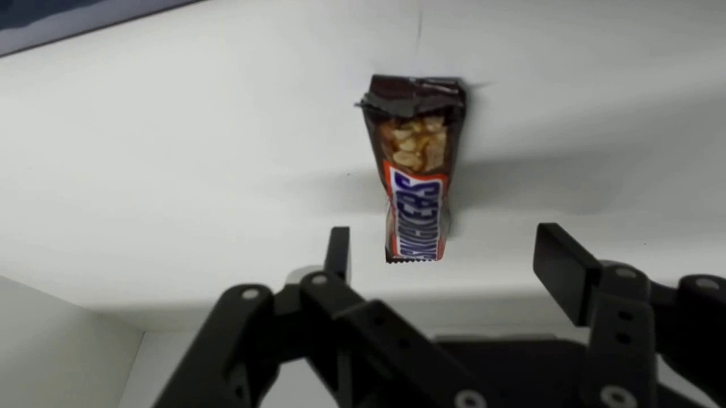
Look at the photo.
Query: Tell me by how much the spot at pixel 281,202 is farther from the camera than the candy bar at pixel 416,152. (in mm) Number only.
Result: 71
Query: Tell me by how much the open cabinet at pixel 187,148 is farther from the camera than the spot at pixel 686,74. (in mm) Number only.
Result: 49
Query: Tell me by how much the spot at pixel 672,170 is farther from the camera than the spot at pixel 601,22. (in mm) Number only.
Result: 50
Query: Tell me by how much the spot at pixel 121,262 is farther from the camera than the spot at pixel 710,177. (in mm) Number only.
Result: 125
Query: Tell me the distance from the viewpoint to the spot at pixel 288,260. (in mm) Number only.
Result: 271
